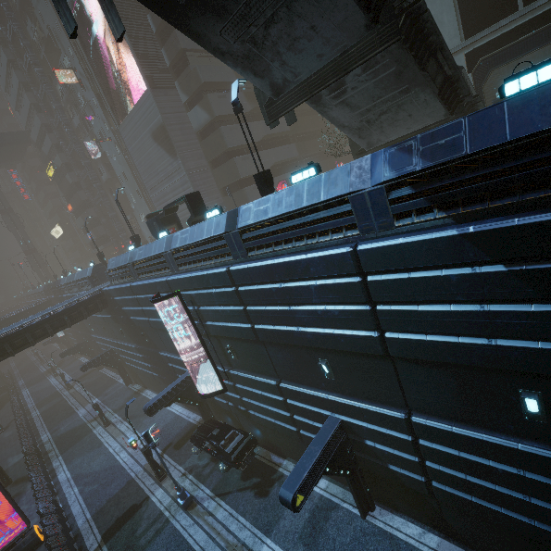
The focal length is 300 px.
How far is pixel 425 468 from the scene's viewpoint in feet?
34.8

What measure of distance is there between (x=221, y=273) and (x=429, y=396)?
29.0ft

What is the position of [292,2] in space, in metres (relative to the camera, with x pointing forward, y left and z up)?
(7.92, -0.44, 7.39)

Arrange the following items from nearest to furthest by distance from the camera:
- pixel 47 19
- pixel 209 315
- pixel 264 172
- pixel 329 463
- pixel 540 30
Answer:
pixel 329 463
pixel 264 172
pixel 209 315
pixel 540 30
pixel 47 19

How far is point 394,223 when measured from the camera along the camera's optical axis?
304 inches

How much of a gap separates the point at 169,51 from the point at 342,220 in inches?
1181

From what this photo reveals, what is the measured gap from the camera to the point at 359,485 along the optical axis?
12.8 metres

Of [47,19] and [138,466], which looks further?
[47,19]

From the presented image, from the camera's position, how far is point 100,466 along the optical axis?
22.7 metres

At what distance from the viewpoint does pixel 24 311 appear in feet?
147

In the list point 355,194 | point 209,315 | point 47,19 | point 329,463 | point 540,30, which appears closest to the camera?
point 355,194

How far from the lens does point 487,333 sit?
707cm

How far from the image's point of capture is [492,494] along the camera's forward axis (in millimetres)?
9051

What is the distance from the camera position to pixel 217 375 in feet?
55.8

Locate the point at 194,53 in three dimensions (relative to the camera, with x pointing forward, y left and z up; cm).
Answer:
(2793, 784, 2132)

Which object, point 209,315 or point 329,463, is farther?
point 209,315

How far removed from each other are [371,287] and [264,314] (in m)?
5.13

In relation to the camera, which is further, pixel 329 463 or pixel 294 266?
pixel 329 463

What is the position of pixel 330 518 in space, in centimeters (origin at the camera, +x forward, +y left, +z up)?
(1355, -244, -1090)

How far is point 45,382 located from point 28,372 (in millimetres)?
15013

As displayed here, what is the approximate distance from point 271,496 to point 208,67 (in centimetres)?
3372

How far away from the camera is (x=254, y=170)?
99.7 ft

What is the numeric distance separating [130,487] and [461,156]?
82.4 feet
